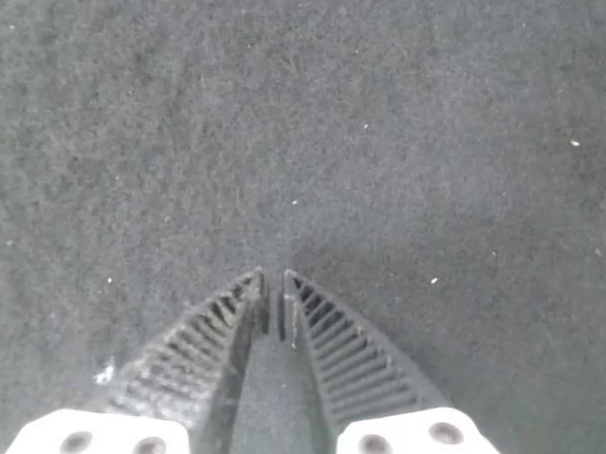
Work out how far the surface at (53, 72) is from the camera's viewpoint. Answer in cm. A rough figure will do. 14 centimeters
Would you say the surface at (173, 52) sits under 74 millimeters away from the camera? no
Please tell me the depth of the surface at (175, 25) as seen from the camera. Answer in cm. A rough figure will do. 14 centimeters
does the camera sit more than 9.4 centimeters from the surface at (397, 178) yes
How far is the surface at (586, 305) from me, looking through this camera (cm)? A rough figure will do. 13 centimeters
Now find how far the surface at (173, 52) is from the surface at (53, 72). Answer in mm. 39 millimeters
